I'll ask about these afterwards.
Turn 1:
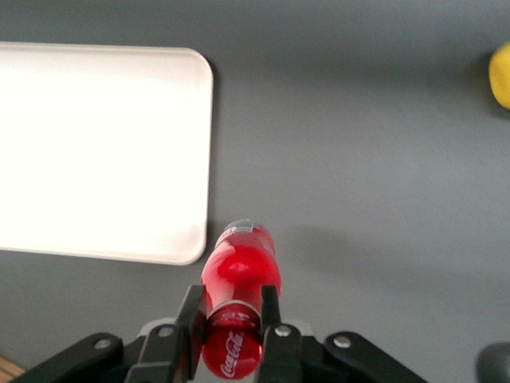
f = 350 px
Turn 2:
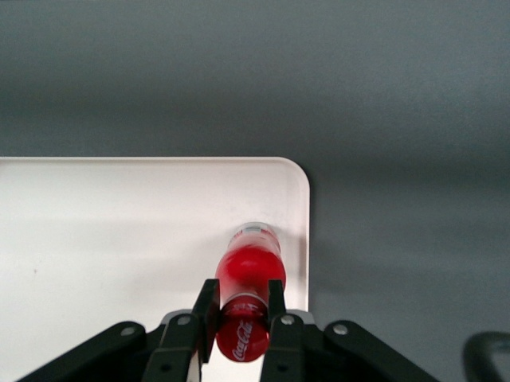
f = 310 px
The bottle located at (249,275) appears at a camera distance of 19.3 cm.
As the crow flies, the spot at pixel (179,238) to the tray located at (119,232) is 6.8 cm.
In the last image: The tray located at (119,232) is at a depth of 34.0 cm.
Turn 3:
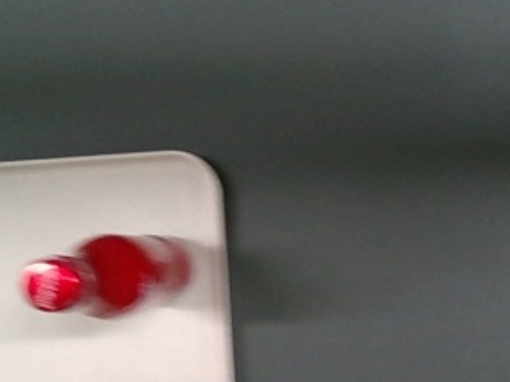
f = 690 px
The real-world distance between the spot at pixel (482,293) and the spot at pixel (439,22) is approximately 20.8 cm.
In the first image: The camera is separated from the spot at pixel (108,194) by 44.8 cm.
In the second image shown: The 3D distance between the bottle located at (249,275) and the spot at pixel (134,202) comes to 20.0 cm.
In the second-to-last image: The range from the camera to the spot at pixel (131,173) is 33.8 cm.
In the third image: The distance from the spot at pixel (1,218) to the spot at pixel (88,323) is 10.5 cm.
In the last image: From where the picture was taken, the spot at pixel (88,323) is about 53.7 cm away.
